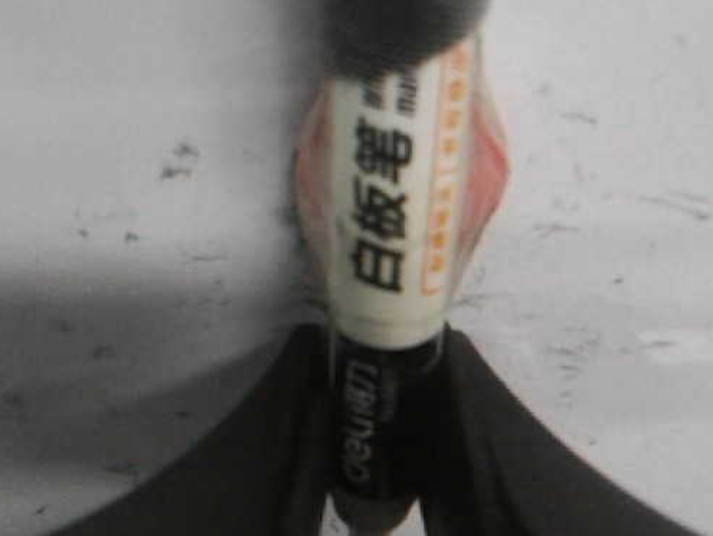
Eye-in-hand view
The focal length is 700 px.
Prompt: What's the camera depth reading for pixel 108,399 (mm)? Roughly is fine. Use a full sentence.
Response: Along the camera's viewing axis, pixel 108,399 is 128 mm out.

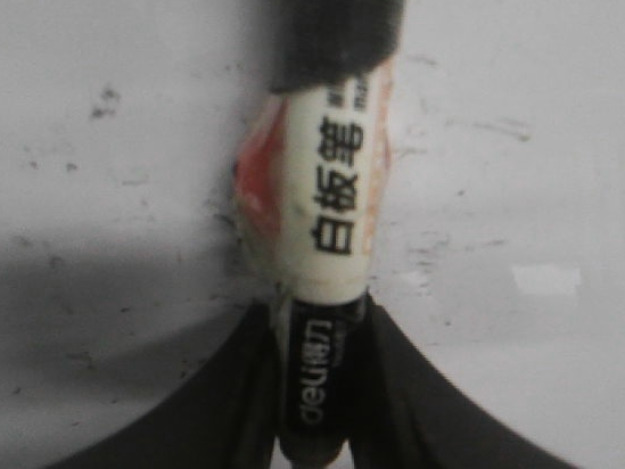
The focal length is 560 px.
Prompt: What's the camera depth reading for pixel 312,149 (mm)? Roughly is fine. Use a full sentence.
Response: Along the camera's viewing axis, pixel 312,149 is 85 mm out.

